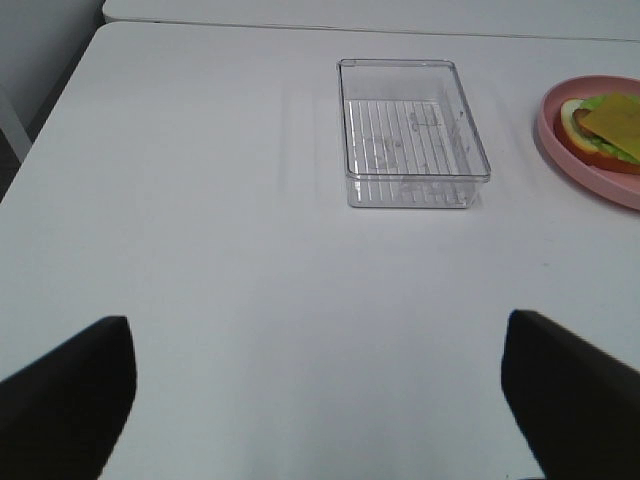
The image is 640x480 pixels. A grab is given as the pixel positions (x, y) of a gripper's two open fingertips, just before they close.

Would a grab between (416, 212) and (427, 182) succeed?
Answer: Yes

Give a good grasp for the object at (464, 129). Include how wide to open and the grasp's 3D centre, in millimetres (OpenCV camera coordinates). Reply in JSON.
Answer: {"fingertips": [[442, 148], [486, 144]], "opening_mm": 48, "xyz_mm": [153, -74, 516]}

